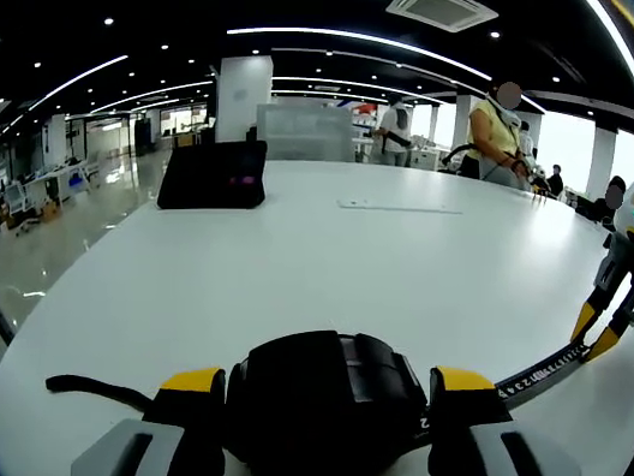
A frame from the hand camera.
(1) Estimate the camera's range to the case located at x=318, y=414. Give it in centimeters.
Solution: About 6.4 cm.
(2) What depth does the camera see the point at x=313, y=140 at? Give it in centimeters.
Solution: Estimated at 115.4 cm.
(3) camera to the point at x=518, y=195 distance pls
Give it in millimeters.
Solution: I'd estimate 992 mm.
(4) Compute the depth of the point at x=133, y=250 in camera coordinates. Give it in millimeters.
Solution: Approximately 317 mm.
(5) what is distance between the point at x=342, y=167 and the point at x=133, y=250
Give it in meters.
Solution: Roughly 0.818 m.
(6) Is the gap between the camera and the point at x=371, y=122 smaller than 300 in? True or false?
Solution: true
